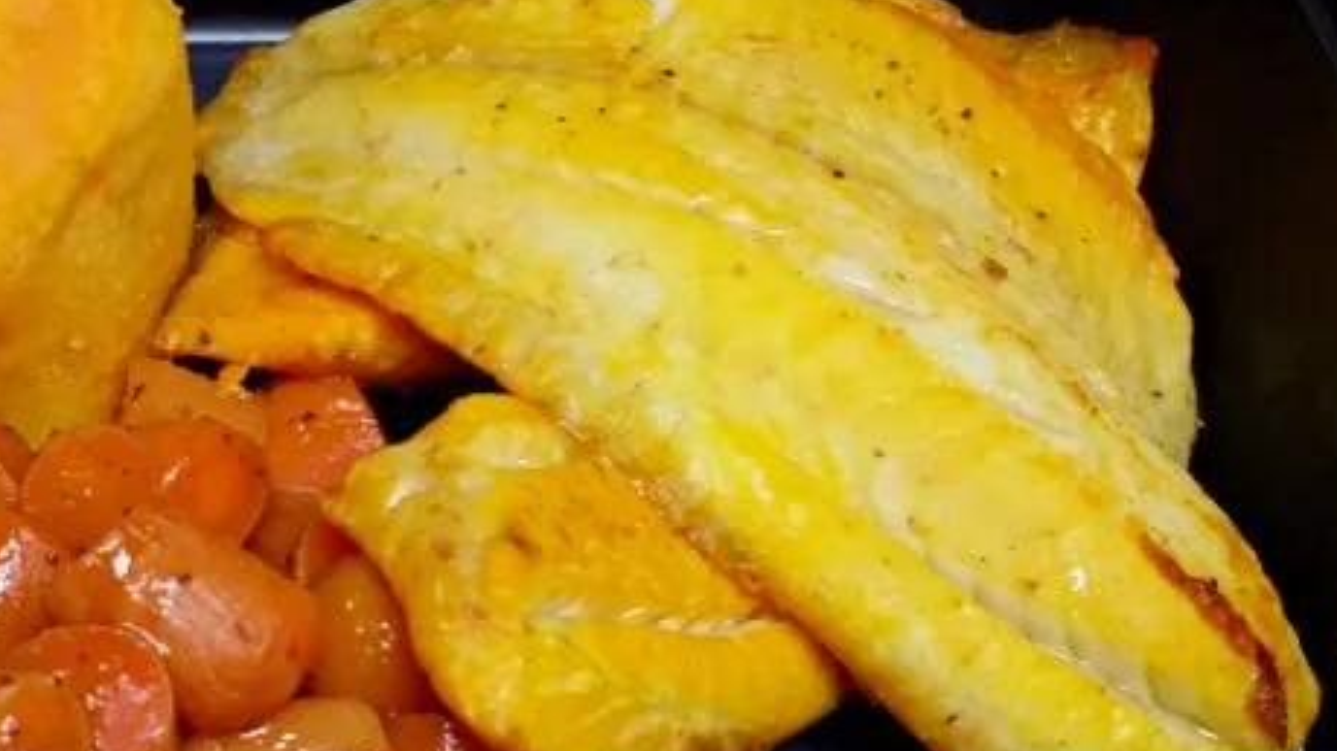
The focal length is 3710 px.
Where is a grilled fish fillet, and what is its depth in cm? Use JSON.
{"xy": [799, 315], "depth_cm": 29.6}
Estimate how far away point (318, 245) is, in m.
0.314
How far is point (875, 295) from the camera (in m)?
0.300
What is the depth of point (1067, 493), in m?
0.292
